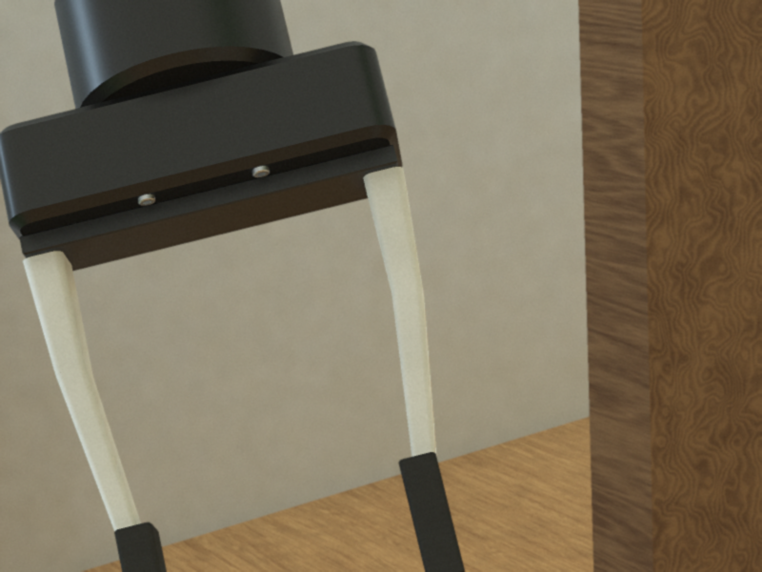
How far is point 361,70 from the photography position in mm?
613

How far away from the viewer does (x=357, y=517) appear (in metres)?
4.245

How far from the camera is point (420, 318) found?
23.80 inches

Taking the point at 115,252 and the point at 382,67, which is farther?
the point at 382,67

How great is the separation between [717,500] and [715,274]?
264 mm

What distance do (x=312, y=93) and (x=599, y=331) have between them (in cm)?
183.2

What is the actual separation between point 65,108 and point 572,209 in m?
1.391

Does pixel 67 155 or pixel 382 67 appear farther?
pixel 382 67

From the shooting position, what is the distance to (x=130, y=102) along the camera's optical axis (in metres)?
0.615

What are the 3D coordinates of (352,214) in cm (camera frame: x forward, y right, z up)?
(434.7, -5.8, 14.8)

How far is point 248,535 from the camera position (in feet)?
13.659

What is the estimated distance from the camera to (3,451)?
151.41 inches

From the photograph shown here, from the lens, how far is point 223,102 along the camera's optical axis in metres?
0.613

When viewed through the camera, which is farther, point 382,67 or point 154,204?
point 382,67

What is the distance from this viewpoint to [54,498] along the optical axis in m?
3.934

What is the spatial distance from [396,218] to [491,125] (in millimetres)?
3992

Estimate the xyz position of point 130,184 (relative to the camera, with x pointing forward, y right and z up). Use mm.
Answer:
(607, -72, 29)

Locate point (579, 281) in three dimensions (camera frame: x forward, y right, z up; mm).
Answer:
(4836, 454, 10)

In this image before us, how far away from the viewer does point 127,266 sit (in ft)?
13.064

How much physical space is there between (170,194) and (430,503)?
11.7 cm

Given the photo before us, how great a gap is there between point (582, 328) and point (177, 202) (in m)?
4.280
